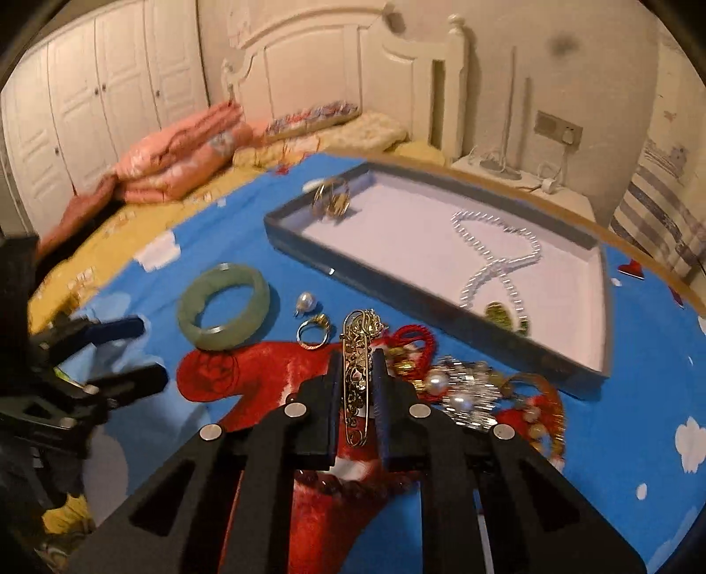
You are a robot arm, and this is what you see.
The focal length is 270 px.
> Which is farther out, the spot at pixel (x=208, y=299) or the spot at pixel (x=500, y=368)?
The spot at pixel (x=208, y=299)
> Of the spot at pixel (x=430, y=280) and the spot at pixel (x=291, y=412), which sits deeper in the scene?
The spot at pixel (x=430, y=280)
> does the camera sit more than 2000mm from the spot at pixel (x=247, y=88)
(yes/no)
No
> For the log: distance between the spot at pixel (x=157, y=315) and the spot at pixel (x=500, y=368)? No need to be exact.
275mm
